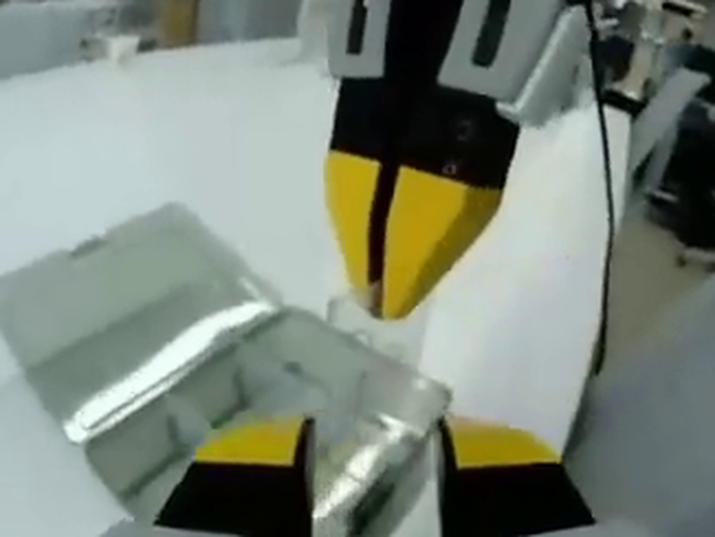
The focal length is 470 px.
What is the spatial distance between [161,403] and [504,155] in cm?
20.0

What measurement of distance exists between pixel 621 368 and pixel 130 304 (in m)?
0.350

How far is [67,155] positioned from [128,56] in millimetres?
465

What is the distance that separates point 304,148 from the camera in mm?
647

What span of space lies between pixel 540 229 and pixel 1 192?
652 mm

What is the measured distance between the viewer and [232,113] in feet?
2.427

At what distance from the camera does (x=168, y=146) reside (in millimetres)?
585

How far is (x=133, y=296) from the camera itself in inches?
10.64

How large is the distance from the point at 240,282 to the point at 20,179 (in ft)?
1.240

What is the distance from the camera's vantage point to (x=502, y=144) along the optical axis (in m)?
0.106

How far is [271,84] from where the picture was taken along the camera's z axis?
3.087ft

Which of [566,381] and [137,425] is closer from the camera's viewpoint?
[137,425]

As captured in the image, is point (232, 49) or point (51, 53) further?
point (232, 49)

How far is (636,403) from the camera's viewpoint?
280mm

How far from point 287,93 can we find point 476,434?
0.891m

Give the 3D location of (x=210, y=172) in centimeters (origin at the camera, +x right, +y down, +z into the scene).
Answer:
(-17.9, -11.3, 53.7)

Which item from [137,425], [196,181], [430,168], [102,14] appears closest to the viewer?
[430,168]

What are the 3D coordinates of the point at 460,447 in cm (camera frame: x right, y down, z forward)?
(2.2, 3.9, 9.5)

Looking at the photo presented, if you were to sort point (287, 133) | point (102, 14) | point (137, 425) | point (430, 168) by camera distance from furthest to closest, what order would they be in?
point (102, 14) > point (287, 133) > point (137, 425) > point (430, 168)

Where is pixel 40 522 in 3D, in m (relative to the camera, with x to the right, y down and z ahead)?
(-0.167, 0.141, 0.179)

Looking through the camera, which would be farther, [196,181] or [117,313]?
[196,181]

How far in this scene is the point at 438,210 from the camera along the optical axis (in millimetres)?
114

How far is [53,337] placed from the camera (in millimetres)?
225
